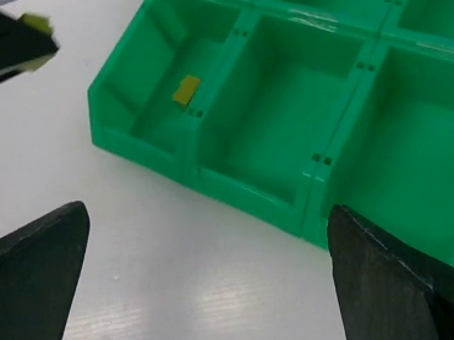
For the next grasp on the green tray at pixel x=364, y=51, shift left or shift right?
Right

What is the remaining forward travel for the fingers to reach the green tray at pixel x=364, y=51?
24.4cm

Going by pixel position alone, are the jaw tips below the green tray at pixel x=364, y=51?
Yes

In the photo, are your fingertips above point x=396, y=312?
Yes

